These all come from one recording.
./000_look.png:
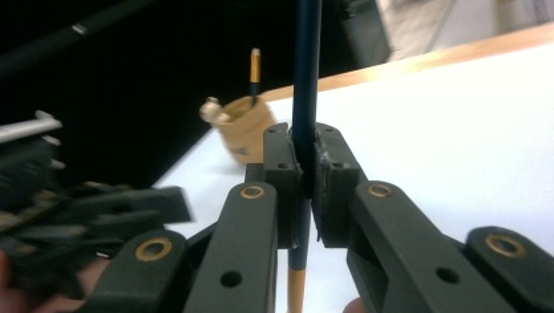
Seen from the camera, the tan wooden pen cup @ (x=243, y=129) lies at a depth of 363 mm.
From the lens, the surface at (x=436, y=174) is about 244 mm away.
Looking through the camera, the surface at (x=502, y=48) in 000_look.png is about 371 mm away.
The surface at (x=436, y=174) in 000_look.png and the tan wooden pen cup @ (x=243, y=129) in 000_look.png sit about 219 mm from each other.
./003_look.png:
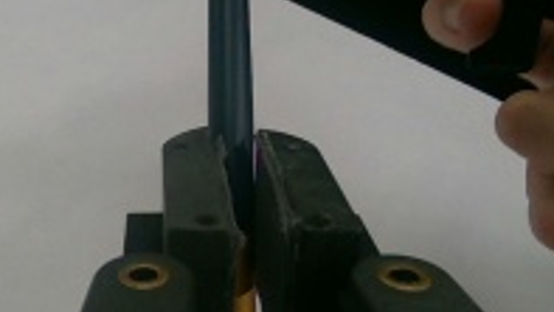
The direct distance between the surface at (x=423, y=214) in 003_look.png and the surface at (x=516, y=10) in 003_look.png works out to 167 mm.
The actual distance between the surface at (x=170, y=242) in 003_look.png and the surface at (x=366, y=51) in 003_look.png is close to 426 mm.
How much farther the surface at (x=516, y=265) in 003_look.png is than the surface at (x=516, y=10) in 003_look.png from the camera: 142 mm.
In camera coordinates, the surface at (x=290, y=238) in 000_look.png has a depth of 88 mm.
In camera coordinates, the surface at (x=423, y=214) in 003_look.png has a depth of 336 mm.
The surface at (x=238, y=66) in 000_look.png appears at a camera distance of 1347 mm.
